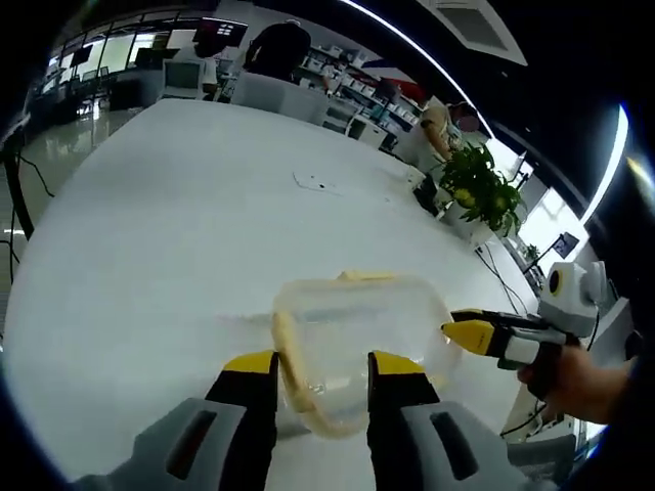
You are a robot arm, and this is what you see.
Q1. Tell me the distance between the camera and the white desk at (154, 236). I need it in centimetres.
A1. 18.6 cm.

Q2. Compute the depth of the spot at pixel (459, 312) in camera coordinates. I need it in centimetres.
A2. 19.4 cm.

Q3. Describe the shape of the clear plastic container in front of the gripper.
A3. It is roughly rectangular with rounded corners.

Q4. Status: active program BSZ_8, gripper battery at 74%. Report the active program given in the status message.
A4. The active program is BSZ_8.

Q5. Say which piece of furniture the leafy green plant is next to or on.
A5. The leafy green plant is at the right edge of the white table.

Q6. Report the point-to-point distance between the white desk at (154, 236) and the spot at pixel (264, 322). I need it in centimetres.
A6. 15.7 cm.

Q7. Calculate the distance from the spot at pixel (454, 221) to the spot at pixel (238, 351). I need it in centimetres.
A7. 77.5 cm.

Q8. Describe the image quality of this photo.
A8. Wide-angle distortion, dark corners and slight blur.

